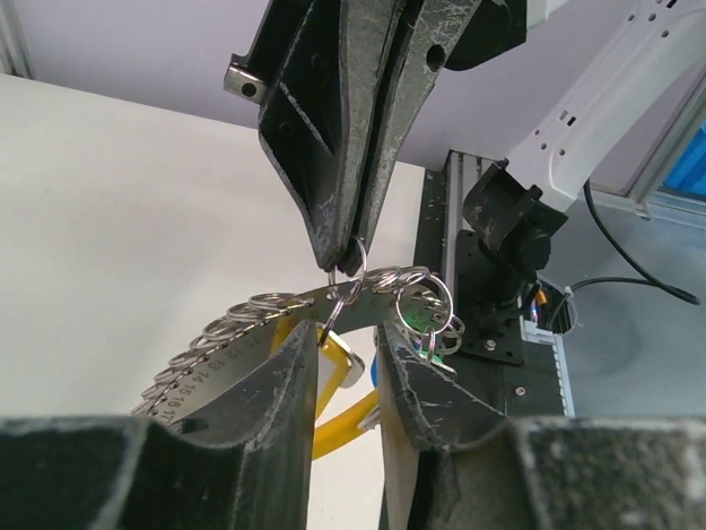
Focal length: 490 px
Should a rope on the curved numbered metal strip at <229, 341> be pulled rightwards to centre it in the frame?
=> Yes
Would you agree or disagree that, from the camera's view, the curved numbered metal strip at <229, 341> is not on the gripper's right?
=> Agree
